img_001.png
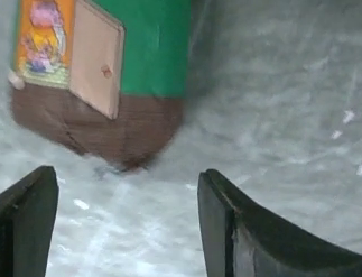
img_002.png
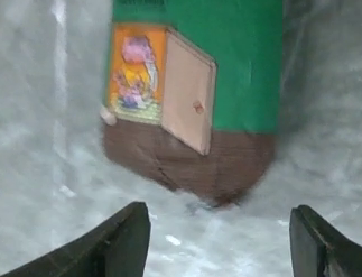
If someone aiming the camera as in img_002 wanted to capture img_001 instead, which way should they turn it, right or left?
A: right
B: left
A: right
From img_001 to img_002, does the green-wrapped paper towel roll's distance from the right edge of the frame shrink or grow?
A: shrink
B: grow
A: shrink
